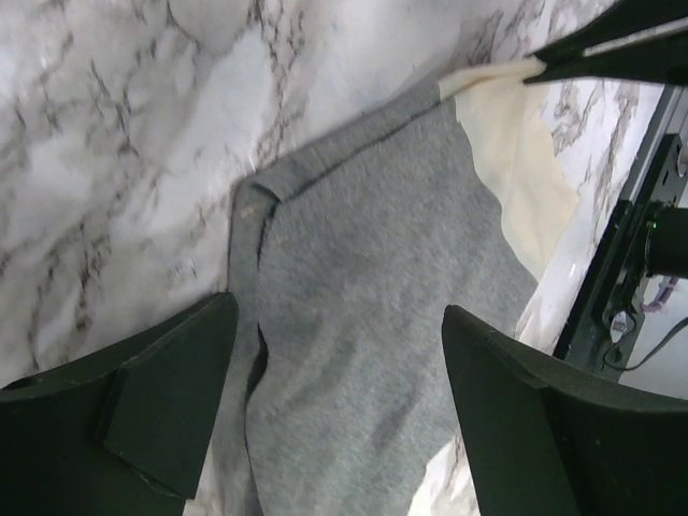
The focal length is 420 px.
How far does point 661,115 lie from the point of view of this shot in cm?
=> Around 37.8 cm.
How far does point 307,325 lie from the point of view of this shot in cm?
=> Around 17.6 cm.
How far does point 503,327 lie from the point of view of this shot in cm?
=> Around 26.4 cm.
How far does point 155,409 lie from the point of view of this shot in cm?
=> Around 9.9 cm.
How far does point 355,210 lie from the point of view of this shot in cm?
=> Around 17.8 cm.
How far does point 355,81 lie from the point of view of this shot in cm?
=> Around 17.2 cm.
Estimate how far from the lens point 201,154 is. Give it in cm.
=> 14.0 cm.
What's the distance between point 201,154 and point 155,409 in cm?
=> About 8.2 cm.
